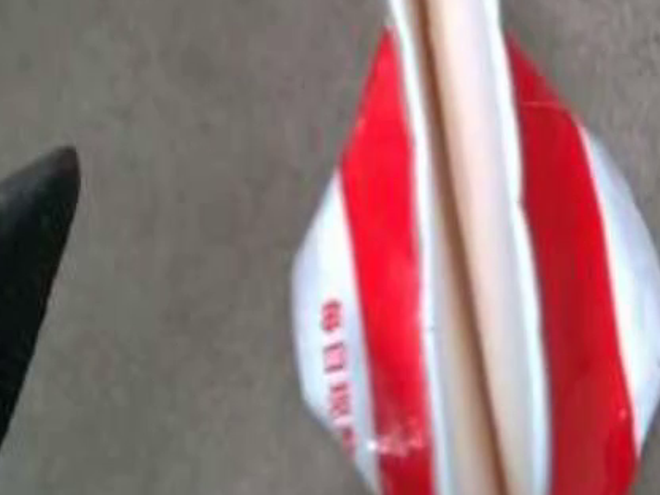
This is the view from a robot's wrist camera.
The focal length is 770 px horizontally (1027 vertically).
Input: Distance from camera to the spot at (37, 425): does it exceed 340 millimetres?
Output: Nope.
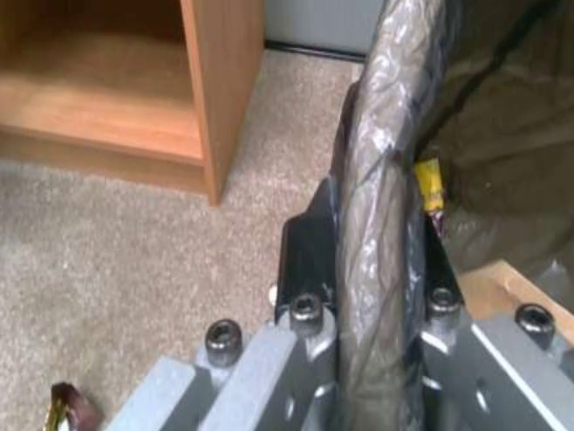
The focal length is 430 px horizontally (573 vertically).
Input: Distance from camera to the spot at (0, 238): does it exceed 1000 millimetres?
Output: Nope.
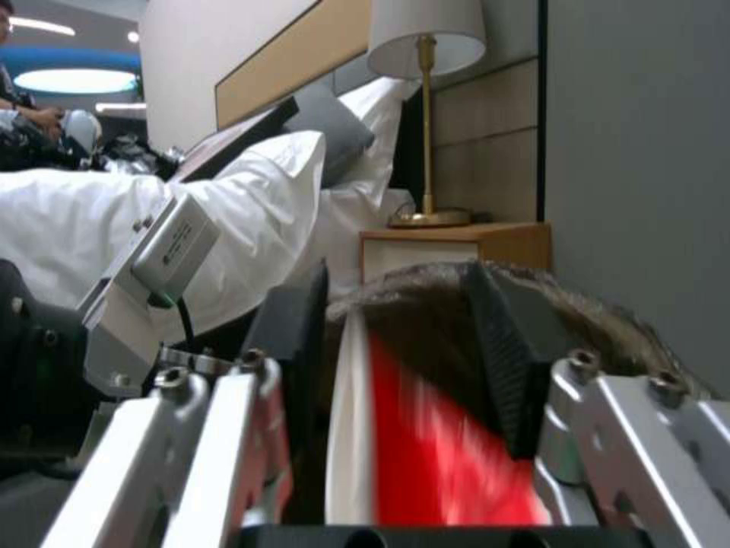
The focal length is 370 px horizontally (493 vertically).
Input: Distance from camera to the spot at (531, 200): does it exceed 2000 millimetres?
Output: Nope.
